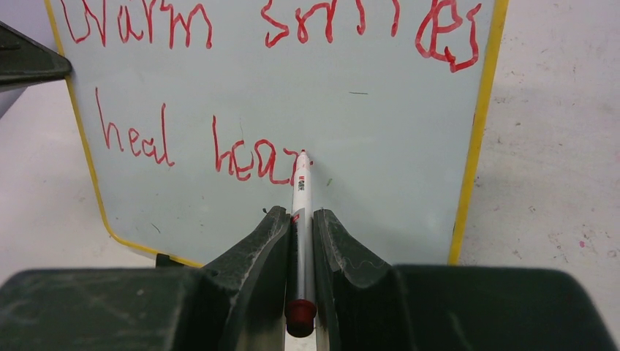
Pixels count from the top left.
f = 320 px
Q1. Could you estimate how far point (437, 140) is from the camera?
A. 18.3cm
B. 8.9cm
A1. A

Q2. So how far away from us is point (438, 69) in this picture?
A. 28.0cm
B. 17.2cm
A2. B

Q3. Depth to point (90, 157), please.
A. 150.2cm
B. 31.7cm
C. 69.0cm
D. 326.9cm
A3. B

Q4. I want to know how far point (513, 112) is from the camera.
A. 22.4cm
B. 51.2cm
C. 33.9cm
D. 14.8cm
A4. C

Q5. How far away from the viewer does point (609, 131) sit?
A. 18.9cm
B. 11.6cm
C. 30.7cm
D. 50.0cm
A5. C

